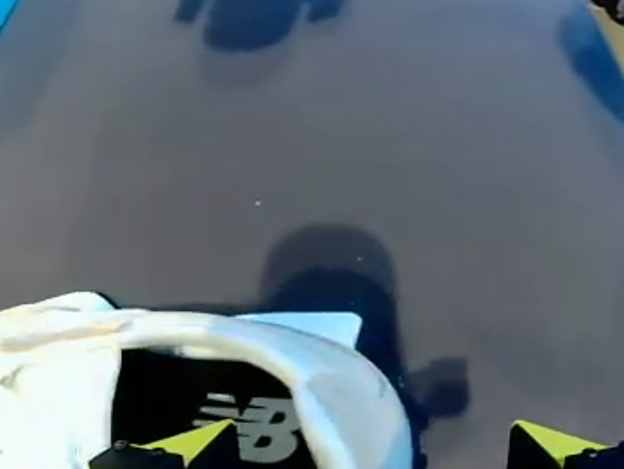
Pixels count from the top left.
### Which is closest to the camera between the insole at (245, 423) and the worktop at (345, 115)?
The insole is the nearer one.

